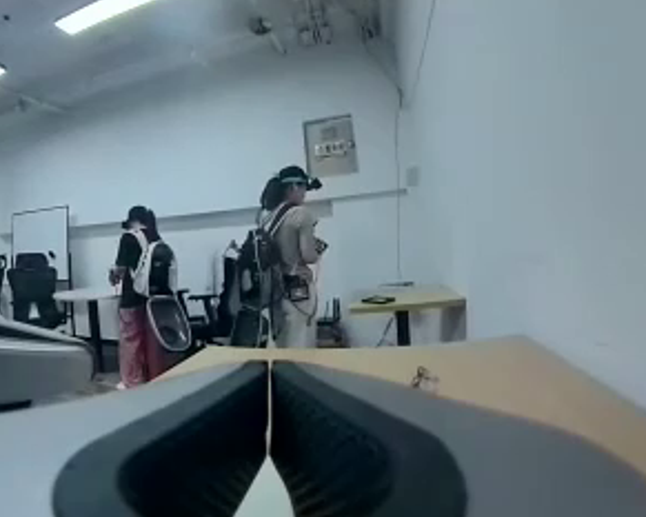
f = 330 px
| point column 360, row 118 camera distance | 295.7 centimeters |
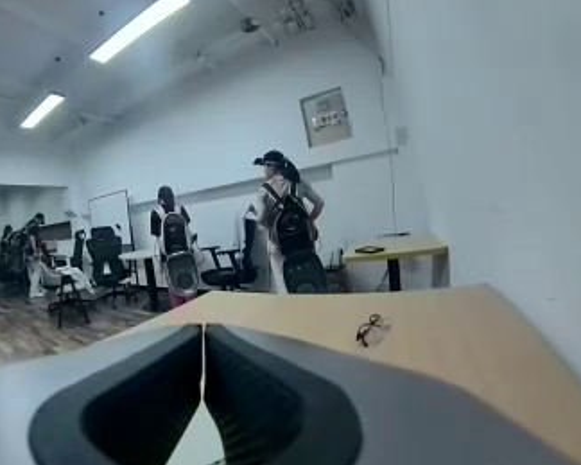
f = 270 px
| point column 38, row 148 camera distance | 365.9 centimeters |
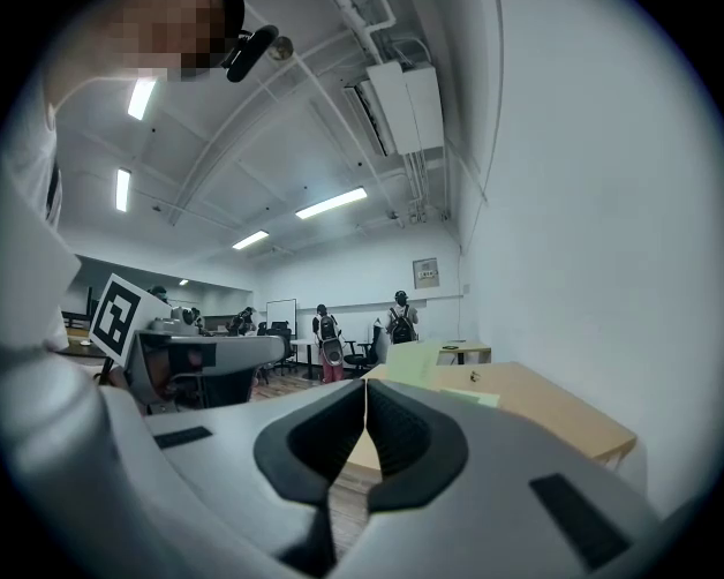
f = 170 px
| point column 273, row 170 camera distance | 238.3 centimeters |
